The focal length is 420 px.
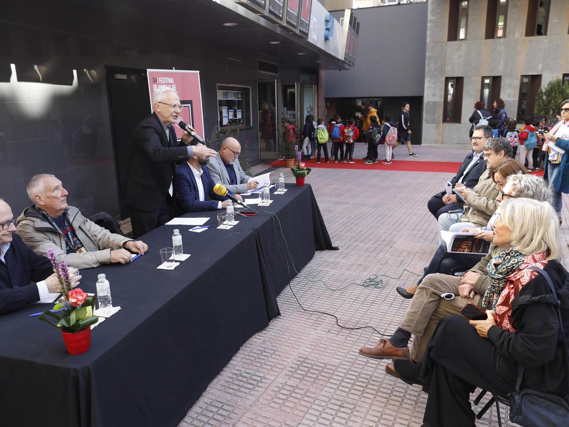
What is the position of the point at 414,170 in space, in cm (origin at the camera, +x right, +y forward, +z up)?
(355, 1150, 117)

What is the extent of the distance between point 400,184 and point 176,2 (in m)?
6.19

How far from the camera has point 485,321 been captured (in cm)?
212

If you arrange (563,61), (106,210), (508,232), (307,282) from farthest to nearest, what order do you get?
1. (563,61)
2. (106,210)
3. (307,282)
4. (508,232)

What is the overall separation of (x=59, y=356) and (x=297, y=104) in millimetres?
14453

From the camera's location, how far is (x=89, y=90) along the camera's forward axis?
5.69 meters

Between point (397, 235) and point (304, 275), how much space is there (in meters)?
1.90

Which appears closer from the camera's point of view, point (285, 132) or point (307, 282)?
point (307, 282)

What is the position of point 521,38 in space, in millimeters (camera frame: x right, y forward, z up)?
(8764, 15520, 6489)

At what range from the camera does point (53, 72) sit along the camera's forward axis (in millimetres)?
5122

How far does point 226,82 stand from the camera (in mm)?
9919

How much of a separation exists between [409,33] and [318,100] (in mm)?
4480

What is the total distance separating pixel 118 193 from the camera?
641cm

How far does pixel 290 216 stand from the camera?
4.39m

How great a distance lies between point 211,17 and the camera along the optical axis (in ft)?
20.9

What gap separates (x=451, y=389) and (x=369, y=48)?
17433 mm

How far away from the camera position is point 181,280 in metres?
2.51

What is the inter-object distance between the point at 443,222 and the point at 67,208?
352cm

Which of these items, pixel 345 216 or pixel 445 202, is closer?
pixel 445 202

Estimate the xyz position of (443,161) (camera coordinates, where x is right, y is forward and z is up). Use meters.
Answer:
(4.95, 13.07, 1.61)

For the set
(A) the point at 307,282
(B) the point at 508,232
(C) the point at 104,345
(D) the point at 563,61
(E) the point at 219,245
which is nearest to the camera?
(C) the point at 104,345

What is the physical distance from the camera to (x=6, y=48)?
4511mm
